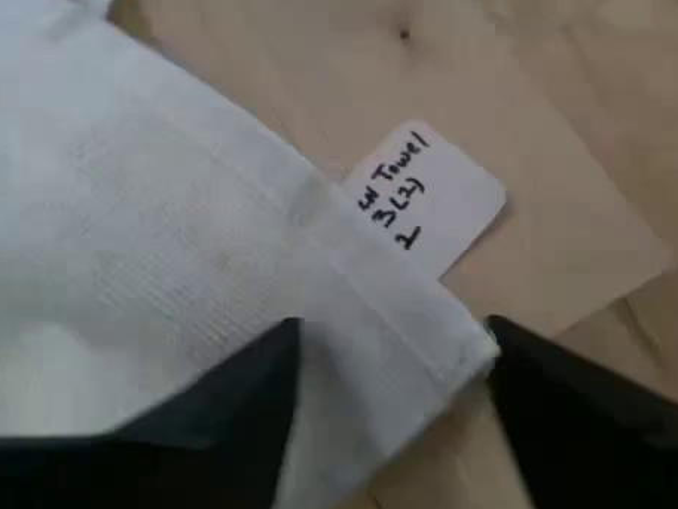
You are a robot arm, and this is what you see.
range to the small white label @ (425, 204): 119mm
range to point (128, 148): 121mm
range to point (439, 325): 103mm
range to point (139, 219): 116mm
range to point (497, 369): 97mm
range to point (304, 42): 137mm
